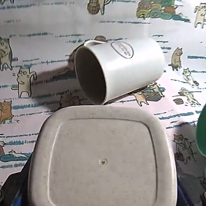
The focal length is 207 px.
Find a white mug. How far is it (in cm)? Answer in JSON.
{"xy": [118, 69], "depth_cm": 24.6}
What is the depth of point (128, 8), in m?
0.295
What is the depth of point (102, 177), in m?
0.081
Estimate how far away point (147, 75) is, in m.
0.280
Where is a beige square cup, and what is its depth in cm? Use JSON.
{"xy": [103, 172], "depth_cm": 8.2}
